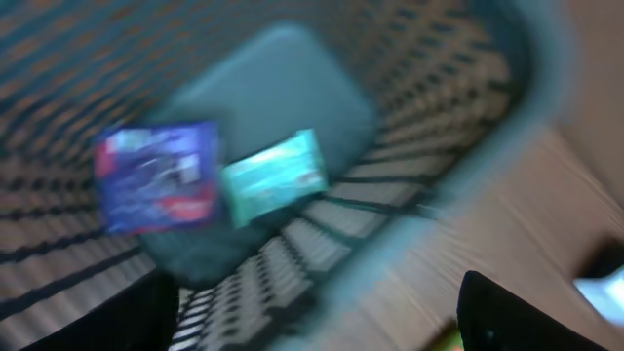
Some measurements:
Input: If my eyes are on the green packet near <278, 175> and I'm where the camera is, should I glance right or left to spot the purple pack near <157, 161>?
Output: left
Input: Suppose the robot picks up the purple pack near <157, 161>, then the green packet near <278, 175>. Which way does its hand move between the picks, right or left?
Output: right
